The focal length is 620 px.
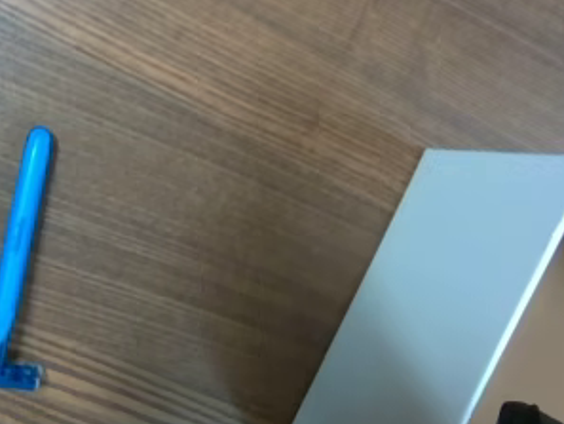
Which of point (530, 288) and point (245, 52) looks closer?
point (530, 288)

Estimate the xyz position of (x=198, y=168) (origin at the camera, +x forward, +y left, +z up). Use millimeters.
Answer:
(280, 39, 20)

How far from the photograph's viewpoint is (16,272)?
24.5 centimetres

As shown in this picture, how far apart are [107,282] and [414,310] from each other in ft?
0.440

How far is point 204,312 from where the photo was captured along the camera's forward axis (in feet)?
0.948

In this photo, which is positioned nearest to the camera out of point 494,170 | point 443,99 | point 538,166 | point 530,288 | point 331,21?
point 530,288

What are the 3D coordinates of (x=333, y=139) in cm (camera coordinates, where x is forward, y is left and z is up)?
(30.2, -2.3, 3.5)

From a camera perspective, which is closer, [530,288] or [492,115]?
[530,288]

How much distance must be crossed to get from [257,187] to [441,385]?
117 millimetres

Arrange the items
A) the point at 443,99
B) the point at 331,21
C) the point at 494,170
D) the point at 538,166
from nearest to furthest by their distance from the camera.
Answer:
the point at 538,166 → the point at 494,170 → the point at 331,21 → the point at 443,99

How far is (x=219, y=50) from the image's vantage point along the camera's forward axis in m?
0.277

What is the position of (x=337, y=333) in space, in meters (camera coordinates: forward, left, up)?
(0.313, -0.026, -0.061)

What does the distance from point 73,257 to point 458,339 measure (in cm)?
16.2

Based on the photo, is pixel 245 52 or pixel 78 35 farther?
pixel 245 52

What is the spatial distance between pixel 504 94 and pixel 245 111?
138mm

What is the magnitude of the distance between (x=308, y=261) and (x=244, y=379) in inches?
2.57

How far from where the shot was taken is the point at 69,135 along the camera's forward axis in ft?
0.846

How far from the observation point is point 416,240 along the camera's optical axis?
11.46 inches

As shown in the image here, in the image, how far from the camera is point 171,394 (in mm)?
288

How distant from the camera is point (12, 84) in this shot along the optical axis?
247mm

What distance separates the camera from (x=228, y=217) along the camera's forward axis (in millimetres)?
288

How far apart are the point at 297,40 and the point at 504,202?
0.115m

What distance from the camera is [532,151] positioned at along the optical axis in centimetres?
34.3
